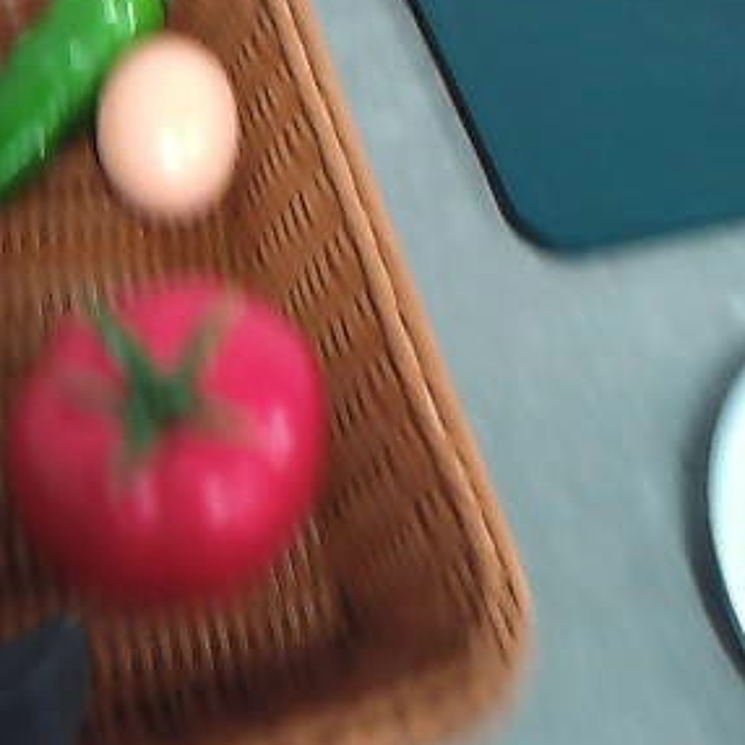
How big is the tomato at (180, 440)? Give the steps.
True span ≈ 7.7 cm
Endpoints: (9, 440), (326, 440)
Span in the image = 326 − 9 = 317 px
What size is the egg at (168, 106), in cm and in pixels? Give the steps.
True span ≈ 5.7 cm
Endpoints: (168, 35), (168, 217)
Span in the image = 217 − 35 = 182 px
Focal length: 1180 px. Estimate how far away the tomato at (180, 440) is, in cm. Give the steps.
Distance from the camera = focal length × true span ÷ span in the image = 1180 × 7.7 ÷ 317 = 28.7 cm
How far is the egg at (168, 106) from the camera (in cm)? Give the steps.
Distance from the camera = focal length × true span ÷ span in the image = 1180 × 5.7 ÷ 182 = 37.0 cm
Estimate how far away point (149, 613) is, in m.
0.33
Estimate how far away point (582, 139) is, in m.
0.46
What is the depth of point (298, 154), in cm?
36.2
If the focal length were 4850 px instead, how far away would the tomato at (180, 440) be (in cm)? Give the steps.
Distance from the camera = focal length × true span ÷ span in the image = 4850 × 7.7 ÷ 317 = 117.8 cm
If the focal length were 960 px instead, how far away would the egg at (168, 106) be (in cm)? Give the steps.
Distance from the camera = focal length × true span ÷ span in the image = 960 × 5.7 ÷ 182 = 30.1 cm
